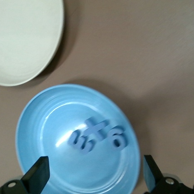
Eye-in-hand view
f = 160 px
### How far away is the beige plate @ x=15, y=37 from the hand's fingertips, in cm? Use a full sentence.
The beige plate @ x=15, y=37 sits 24.0 centimetres from the gripper's fingertips.

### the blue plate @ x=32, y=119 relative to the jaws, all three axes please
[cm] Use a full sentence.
To land the fingertips on the blue plate @ x=32, y=119, translate the gripper 11.1 centimetres to the left, 1.5 centimetres up and 10.0 centimetres forward.

